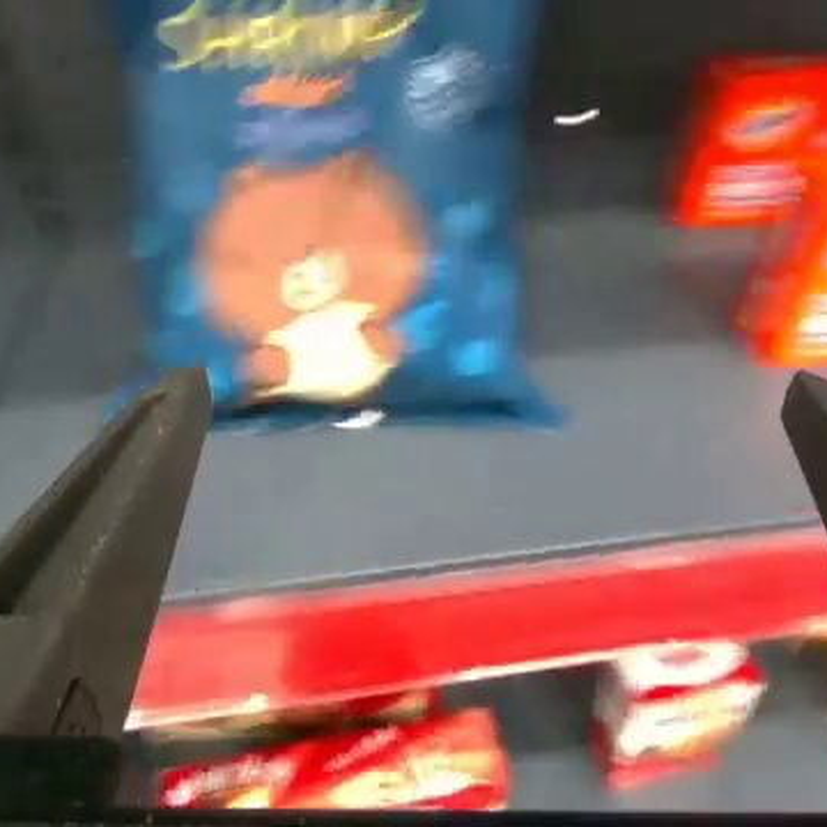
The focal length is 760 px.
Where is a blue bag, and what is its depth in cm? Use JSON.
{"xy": [327, 196], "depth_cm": 28.7}
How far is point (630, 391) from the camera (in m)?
0.350
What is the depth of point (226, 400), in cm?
30.6
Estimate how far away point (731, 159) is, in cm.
45.7
